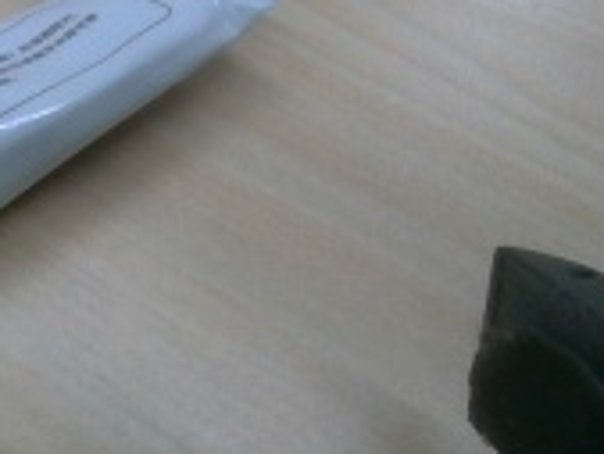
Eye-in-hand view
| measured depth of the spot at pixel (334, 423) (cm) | 12.9 |
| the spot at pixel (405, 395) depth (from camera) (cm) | 13.3 |
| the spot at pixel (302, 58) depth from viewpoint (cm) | 16.9 |
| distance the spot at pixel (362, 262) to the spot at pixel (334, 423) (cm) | 3.1 |
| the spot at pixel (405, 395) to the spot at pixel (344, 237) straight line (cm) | 3.1 |
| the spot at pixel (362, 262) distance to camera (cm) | 14.5 |
